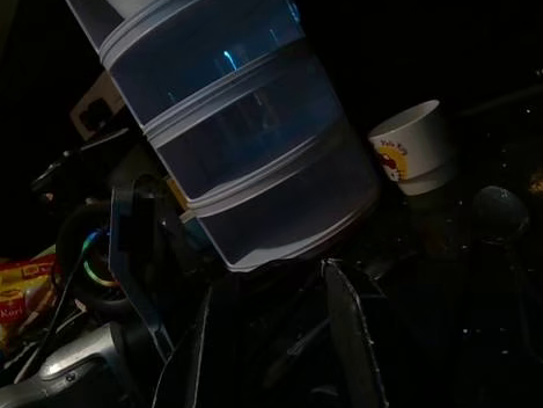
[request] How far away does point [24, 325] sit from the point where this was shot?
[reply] About 35.4 inches
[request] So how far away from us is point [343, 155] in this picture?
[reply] About 21.6 inches
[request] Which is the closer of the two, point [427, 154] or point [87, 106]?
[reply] Point [427, 154]
